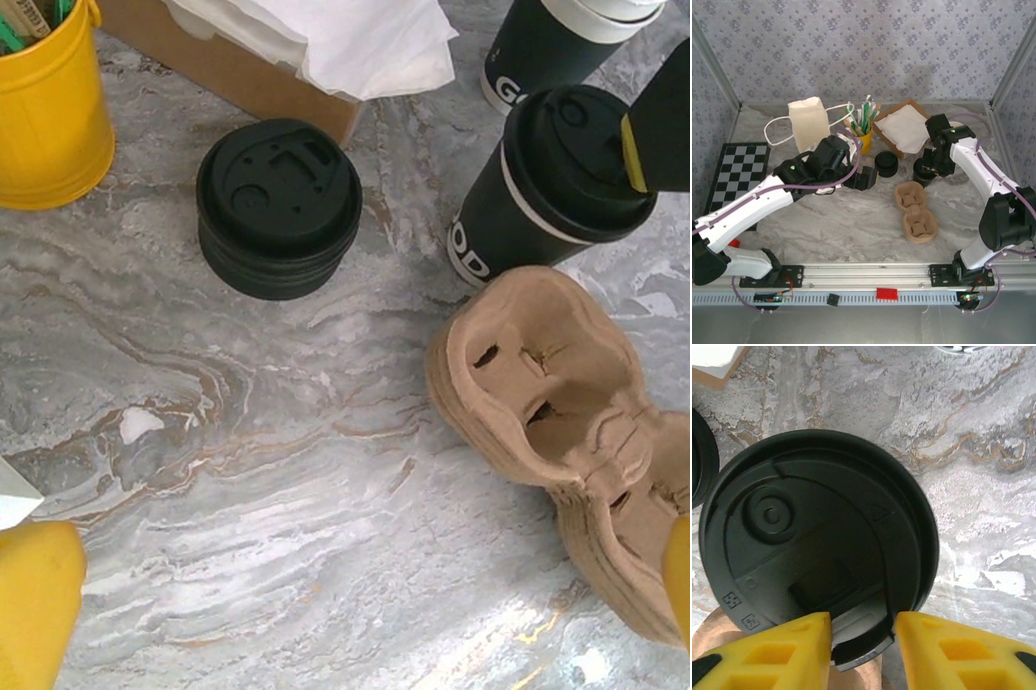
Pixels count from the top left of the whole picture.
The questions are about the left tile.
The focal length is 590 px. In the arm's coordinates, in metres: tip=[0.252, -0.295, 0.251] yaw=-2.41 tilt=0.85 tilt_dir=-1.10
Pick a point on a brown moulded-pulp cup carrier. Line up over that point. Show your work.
Brown moulded-pulp cup carrier: pixel (549, 378)
Going straight down, the gripper lands at: (245, 555)
Offset right in the image ≈ 0.169 m
Offset up in the image ≈ 0.100 m
Image right, in the arm's axes = (cos(yaw), sin(yaw)) = (cos(-2.41), sin(-2.41)) = (-0.744, -0.668)
Image up, in the arm's axes = (-sin(yaw), cos(yaw)) = (0.668, -0.744)
Move = offset right × image right + offset up × image up = 0.169 × (-0.744, -0.668) + 0.100 × (0.668, -0.744) = (-0.059, -0.187) m
Target = tip + move = (0.252, -0.295) + (-0.059, -0.187) = (0.193, -0.482) m
Length of the move = √((-0.059)² + (-0.187)²) = 0.196 m
Lined up already (within 0.02 m)? 0.196 ≥ 0.02, so no
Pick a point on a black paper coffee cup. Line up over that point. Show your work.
Black paper coffee cup: pixel (503, 220)
Going straight down, the gripper lands at: (245, 555)
Offset right in the image ≈ 0.116 m
Offset up in the image ≈ 0.168 m
Image right, in the arm's axes = (cos(yaw), sin(yaw)) = (cos(-2.41), sin(-2.41)) = (-0.744, -0.668)
Image up, in the arm's axes = (-sin(yaw), cos(yaw)) = (0.668, -0.744)
Move = offset right × image right + offset up × image up = 0.116 × (-0.744, -0.668) + 0.168 × (0.668, -0.744) = (0.026, -0.202) m
Target = tip + move = (0.252, -0.295) + (0.026, -0.202) = (0.278, -0.497) m
Length of the move = √(0.026² + (-0.202)²) = 0.204 m
Lined up already (within 0.02 m)? 0.204 ≥ 0.02, so no
